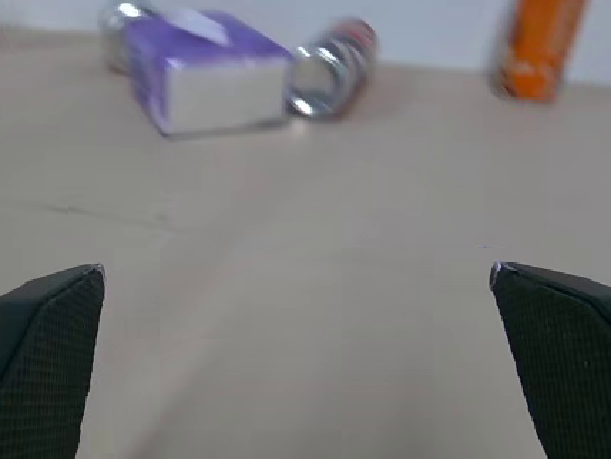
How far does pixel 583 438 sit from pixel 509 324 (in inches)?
0.96

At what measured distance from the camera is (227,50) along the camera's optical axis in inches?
15.52

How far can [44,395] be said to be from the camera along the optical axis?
0.070 m

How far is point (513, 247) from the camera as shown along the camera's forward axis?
0.922 feet

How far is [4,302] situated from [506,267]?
0.266 ft

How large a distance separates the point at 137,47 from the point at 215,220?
7.73 inches

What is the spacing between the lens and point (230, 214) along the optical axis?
0.300 m

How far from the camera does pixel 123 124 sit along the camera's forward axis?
0.403 metres

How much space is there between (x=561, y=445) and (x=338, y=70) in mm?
385

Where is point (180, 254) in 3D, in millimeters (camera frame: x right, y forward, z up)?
(-59, 263, -12)

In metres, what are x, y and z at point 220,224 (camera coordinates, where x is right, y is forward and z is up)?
(-0.044, 0.290, 0.003)

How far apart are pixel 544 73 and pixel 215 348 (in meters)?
0.420

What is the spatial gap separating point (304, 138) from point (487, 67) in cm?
28.5

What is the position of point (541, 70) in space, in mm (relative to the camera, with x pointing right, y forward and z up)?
(201, 505, 136)

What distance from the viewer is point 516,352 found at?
10.1cm

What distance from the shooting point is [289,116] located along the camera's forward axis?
1.403 feet

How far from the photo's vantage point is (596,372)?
3.09 inches

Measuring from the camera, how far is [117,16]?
48.8 centimetres
